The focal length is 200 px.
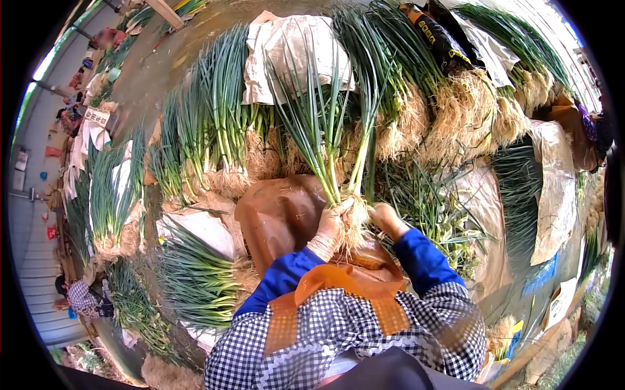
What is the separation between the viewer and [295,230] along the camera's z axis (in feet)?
1.798

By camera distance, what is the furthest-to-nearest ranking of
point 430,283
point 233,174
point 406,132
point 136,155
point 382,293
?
point 136,155 → point 233,174 → point 406,132 → point 430,283 → point 382,293

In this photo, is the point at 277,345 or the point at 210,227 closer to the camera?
the point at 277,345

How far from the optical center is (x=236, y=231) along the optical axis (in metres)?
0.899

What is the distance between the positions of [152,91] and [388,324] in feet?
7.715

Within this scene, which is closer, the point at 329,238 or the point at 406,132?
the point at 329,238

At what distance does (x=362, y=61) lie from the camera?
1.757 ft

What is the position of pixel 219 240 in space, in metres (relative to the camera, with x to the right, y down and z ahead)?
(-0.481, 0.215, 0.912)

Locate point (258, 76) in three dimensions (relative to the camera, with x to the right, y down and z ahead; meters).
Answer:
(-0.182, -0.390, 0.538)

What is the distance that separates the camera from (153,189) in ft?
3.635

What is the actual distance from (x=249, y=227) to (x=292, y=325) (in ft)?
1.085

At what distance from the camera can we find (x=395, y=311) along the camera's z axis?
0.241 meters

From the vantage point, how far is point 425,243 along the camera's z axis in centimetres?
43.8

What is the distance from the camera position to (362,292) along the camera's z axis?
316mm

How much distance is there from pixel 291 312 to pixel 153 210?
1.423 m

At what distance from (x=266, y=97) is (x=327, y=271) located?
51.6cm

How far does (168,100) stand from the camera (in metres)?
1.013

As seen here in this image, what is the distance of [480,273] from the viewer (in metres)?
0.729

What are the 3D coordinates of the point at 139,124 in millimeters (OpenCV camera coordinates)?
(-1687, -704, 1261)

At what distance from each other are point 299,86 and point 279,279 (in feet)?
1.708

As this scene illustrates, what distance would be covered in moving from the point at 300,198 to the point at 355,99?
356 millimetres

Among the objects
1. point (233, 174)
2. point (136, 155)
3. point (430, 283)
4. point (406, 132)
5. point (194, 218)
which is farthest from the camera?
point (136, 155)
